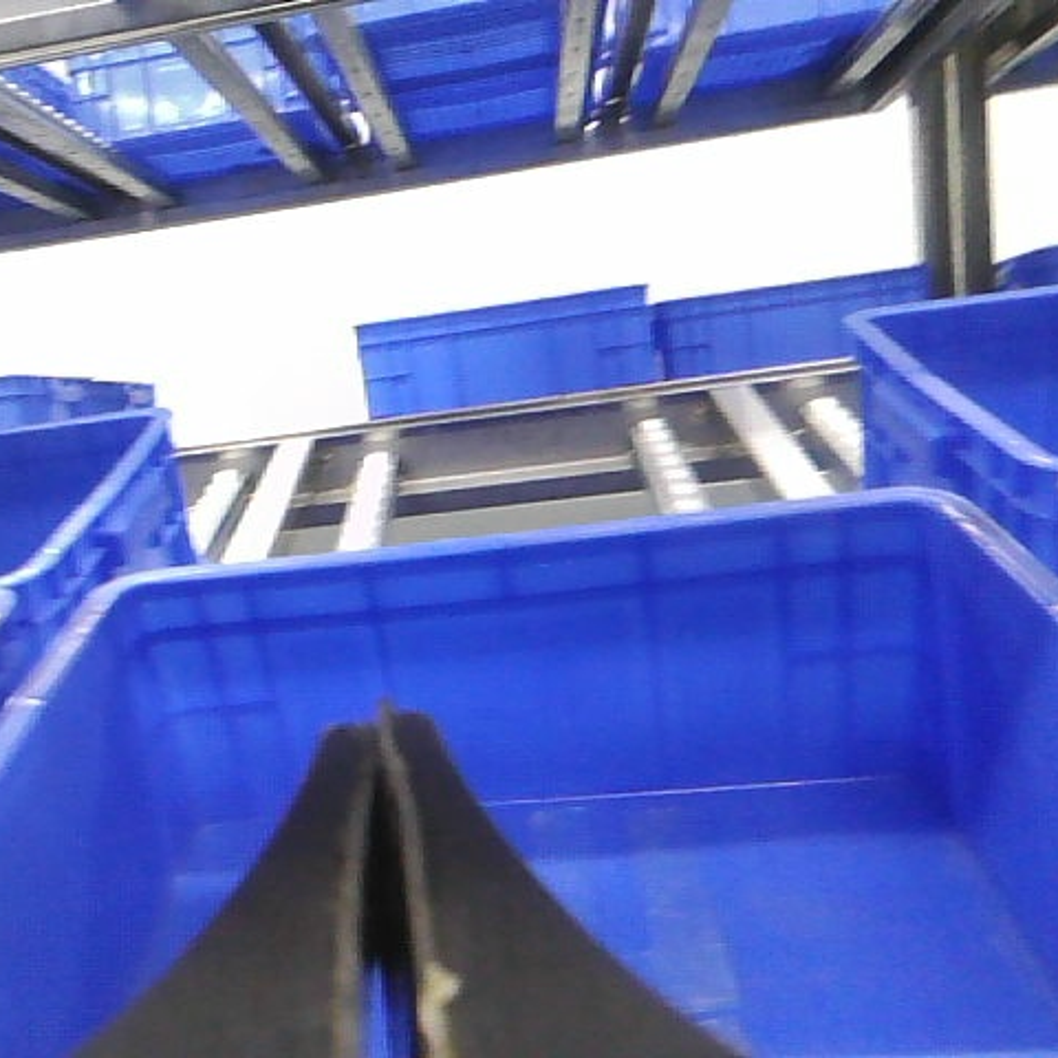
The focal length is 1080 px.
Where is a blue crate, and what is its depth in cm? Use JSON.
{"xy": [571, 342], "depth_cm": 148.4}
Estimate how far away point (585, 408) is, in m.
1.165
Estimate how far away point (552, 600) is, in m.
0.541
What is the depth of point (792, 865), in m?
0.517
